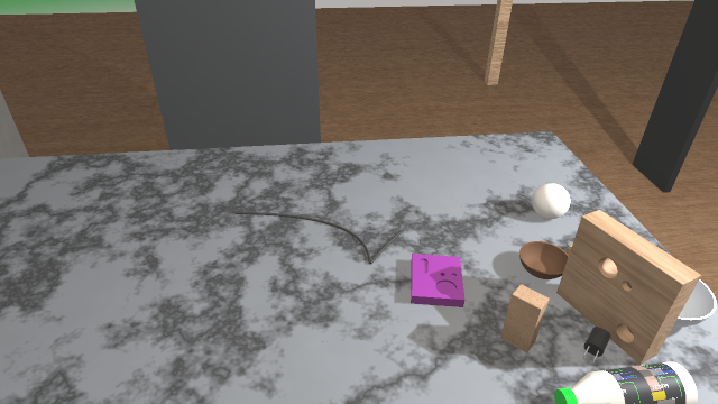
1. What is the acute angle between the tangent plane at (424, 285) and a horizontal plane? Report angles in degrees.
0
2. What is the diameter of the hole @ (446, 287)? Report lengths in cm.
3.2
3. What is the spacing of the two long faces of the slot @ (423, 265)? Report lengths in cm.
1.3
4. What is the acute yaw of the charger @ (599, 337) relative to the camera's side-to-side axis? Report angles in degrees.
52
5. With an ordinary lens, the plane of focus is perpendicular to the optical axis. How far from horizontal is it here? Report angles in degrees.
55
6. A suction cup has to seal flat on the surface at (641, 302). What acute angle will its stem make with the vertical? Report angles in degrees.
90
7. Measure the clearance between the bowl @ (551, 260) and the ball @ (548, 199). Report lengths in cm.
9.0
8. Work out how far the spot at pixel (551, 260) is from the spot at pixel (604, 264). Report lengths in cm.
13.7
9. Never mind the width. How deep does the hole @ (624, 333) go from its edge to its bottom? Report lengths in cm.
2.1
